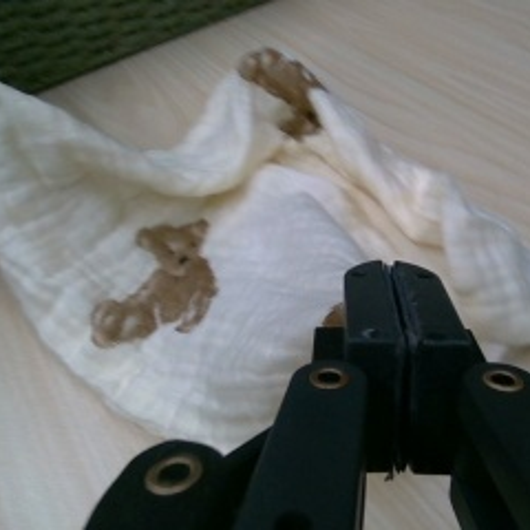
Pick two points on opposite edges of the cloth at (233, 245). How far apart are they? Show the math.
Actual size ≈ 17.0 cm
Edges: (106, 398), (348, 108)
Size in pixels = √((348 - 106)² + (398 - 108)²) = 378 px
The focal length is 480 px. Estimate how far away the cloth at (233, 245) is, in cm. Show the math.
Distance from the camera = focal length × actual size / size in pixels = 480 × 17.0 / 378 = 21.6 cm
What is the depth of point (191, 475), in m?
0.055
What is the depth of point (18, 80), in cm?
32.9
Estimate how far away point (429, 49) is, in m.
0.342
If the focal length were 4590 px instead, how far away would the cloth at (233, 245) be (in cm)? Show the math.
Distance from the camera = focal length × actual size / size in pixels = 4590 × 17.0 / 378 = 206.4 cm
